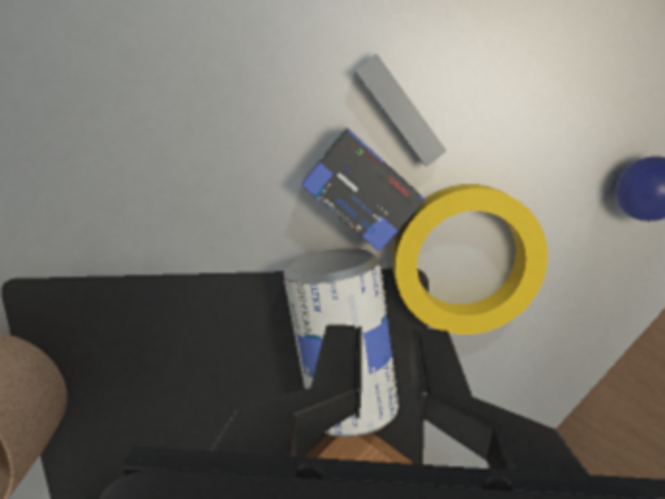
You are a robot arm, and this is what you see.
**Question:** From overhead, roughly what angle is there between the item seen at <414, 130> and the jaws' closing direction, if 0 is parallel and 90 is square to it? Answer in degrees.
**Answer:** About 49 deg.

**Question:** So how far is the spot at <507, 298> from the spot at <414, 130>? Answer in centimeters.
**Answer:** About 14 cm.

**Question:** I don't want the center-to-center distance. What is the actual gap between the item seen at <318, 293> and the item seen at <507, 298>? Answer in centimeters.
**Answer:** About 1 cm.

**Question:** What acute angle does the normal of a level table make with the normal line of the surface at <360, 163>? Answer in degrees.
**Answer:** About 0 deg.

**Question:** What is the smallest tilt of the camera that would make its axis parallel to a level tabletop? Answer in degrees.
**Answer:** About 75 deg.

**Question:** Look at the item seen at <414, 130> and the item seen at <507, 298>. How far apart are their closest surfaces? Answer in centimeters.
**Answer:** About 2 cm.

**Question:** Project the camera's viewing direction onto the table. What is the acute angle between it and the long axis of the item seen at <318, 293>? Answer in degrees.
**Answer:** About 9 deg.

